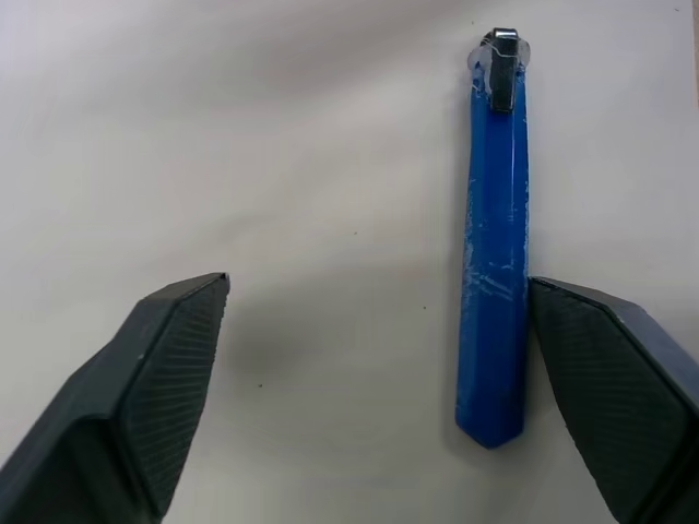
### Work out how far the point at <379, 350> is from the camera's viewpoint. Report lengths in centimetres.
Approximately 10.1 centimeters

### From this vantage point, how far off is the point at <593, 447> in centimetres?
Approximately 7.2 centimeters

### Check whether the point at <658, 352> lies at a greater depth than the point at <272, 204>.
No

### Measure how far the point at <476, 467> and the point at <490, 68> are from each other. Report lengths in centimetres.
Approximately 9.6 centimeters

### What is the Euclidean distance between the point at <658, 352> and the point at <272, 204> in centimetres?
Approximately 9.2 centimeters

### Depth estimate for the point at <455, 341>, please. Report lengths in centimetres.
Approximately 10.2 centimeters

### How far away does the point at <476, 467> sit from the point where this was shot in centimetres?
Approximately 9.2 centimeters

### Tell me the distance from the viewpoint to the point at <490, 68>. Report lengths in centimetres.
Approximately 10.8 centimeters

